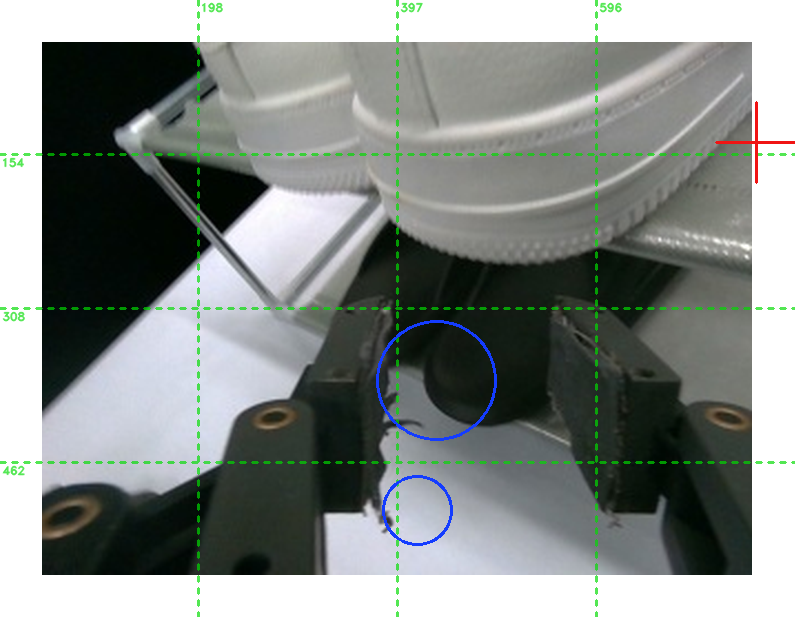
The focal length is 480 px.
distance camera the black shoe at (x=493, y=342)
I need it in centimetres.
30 cm
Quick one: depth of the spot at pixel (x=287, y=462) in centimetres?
6 cm
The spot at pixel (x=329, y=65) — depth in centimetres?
15 cm
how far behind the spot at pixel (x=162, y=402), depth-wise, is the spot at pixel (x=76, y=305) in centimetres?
66 cm
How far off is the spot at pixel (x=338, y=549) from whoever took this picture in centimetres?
30 cm
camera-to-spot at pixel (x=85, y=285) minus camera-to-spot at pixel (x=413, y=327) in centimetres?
77 cm
